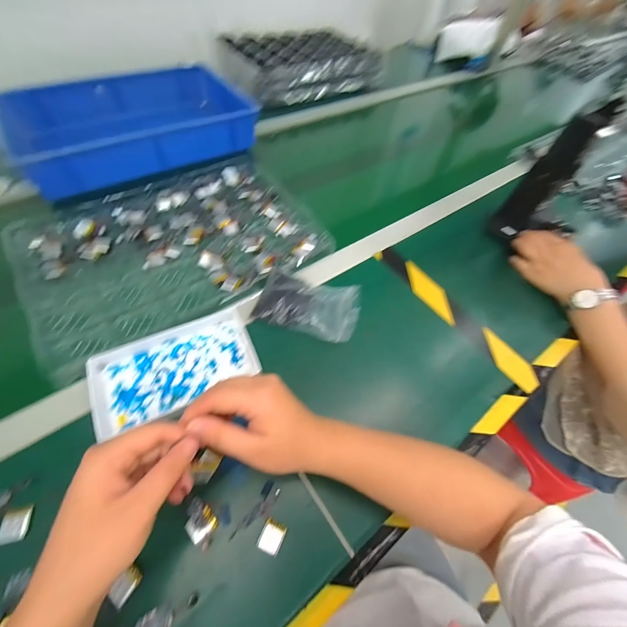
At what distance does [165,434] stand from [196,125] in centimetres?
57.5

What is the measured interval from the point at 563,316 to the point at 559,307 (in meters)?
0.01

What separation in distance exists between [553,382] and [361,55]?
3.099 ft

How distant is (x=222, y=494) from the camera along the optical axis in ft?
1.01

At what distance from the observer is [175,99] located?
2.375 ft

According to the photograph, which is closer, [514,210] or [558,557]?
[558,557]

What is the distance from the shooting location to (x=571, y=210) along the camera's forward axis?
67.0 cm

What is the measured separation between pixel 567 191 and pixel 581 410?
48.7 centimetres

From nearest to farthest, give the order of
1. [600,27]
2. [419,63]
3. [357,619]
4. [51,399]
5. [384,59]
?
1. [357,619]
2. [51,399]
3. [384,59]
4. [419,63]
5. [600,27]

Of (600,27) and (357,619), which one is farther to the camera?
(600,27)

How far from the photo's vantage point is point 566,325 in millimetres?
456

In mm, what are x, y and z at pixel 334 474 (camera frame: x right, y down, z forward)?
(19, 139, 252)

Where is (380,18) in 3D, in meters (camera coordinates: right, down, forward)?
(0.440, -1.929, 1.904)

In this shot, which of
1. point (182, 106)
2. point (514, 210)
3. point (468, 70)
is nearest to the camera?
point (514, 210)

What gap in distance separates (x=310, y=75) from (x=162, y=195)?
20.85 inches

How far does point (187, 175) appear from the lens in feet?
1.87

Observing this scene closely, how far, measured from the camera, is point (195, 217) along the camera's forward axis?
1.708ft

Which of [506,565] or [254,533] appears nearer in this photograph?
[506,565]

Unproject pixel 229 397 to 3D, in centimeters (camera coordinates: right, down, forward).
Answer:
(-6.8, 6.8, 23.8)

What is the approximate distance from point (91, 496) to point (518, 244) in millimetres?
626

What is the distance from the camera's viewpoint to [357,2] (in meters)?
1.86

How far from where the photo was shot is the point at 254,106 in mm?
588

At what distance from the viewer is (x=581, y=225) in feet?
2.17
